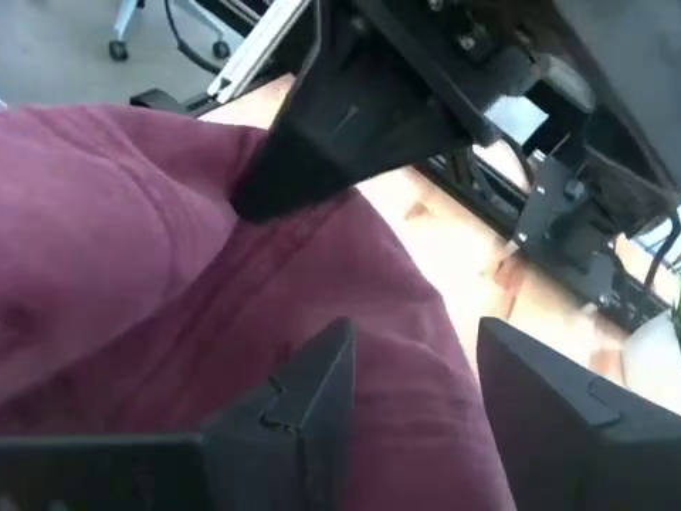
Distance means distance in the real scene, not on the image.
<question>Calculate the distance from the point at x=335, y=240 to the point at x=596, y=330. Reply in plain English.</question>
<answer>In the real scene, the point at x=335, y=240 and the point at x=596, y=330 are separated by 16.6 inches, point to point.</answer>
<question>distance from camera to the point at x=261, y=216? Reply in plain English.</question>
<answer>The camera is separated from the point at x=261, y=216 by 5.7 inches.</answer>
<question>How far is the point at x=229, y=97 away from the point at x=261, y=216? Reply in plain English.</question>
<answer>Measured point to point, the point at x=229, y=97 and the point at x=261, y=216 are 13.4 inches apart.</answer>
<question>What's the distance to the point at x=420, y=246 from the camera position? Reply in plain English.</question>
<answer>The z-distance from the camera to the point at x=420, y=246 is 17.0 inches.</answer>
